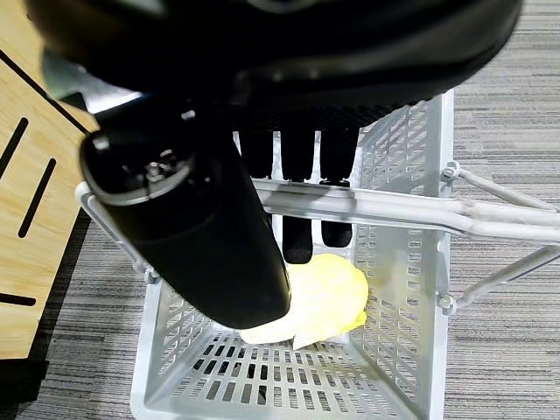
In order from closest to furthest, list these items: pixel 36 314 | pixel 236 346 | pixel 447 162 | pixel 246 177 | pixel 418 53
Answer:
pixel 418 53 < pixel 246 177 < pixel 447 162 < pixel 236 346 < pixel 36 314

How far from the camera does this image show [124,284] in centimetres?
68.9

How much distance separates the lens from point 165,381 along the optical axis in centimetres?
25.6

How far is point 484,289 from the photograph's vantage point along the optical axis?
20.9cm

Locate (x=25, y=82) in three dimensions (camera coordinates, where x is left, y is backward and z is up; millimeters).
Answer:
(549, -565, 295)

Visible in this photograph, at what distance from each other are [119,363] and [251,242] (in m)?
0.717

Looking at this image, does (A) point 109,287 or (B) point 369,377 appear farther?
(A) point 109,287

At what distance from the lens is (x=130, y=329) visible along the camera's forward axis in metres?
0.638

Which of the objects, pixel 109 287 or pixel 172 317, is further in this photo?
pixel 109 287

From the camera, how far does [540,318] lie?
0.555 m

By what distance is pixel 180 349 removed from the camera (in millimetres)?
290

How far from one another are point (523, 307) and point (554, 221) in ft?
2.161

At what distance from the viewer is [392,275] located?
0.303 m

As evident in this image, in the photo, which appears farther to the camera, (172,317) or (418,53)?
(172,317)

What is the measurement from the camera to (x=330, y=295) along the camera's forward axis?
1.155 feet

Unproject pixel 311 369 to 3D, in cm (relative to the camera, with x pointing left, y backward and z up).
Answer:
(-3.9, -30.8, -17.6)

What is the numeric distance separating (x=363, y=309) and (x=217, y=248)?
0.340m

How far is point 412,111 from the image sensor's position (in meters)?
0.274

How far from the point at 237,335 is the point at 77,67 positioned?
376mm

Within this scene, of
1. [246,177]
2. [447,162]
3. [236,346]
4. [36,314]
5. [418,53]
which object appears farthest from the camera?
[36,314]

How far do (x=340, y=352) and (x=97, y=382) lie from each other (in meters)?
0.579

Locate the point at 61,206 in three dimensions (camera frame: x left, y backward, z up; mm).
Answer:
(527, -642, 31)

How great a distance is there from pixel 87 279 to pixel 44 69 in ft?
2.705
